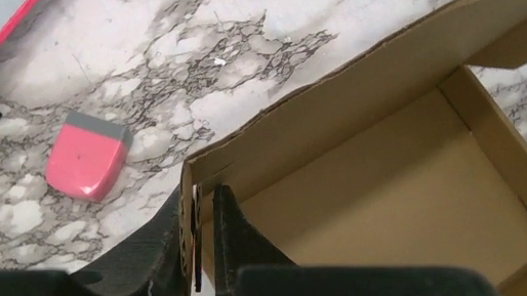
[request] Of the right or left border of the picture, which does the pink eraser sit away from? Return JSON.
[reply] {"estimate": "right"}
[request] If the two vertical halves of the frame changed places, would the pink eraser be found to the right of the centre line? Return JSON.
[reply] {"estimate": "yes"}
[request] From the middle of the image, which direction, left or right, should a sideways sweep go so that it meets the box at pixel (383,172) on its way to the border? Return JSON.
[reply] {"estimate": "right"}
